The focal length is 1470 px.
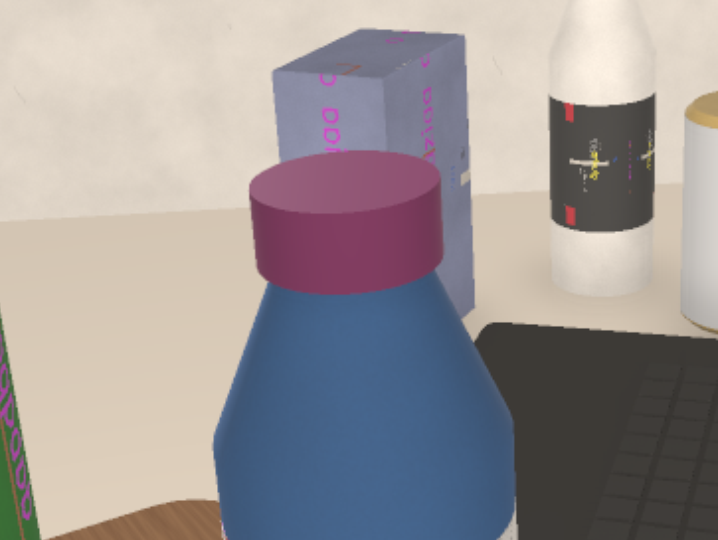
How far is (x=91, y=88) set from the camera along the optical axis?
3.732 ft

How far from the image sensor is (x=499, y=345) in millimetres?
780

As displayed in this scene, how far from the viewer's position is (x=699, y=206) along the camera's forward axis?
781 mm

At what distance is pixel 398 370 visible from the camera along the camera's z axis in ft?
0.739

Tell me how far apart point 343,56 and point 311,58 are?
1.6cm

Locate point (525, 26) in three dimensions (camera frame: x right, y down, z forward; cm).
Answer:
(12.5, -18.3, 111.4)

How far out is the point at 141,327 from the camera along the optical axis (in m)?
0.863

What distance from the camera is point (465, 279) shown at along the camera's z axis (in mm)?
839

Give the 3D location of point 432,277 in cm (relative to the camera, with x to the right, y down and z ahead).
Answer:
(1.2, 0.1, 23.3)

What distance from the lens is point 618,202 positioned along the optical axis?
32.99 inches

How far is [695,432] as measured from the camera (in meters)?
0.678

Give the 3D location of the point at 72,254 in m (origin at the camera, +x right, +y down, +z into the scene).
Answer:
(-0.191, -0.011, 0.982)

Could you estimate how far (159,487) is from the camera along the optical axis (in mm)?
689
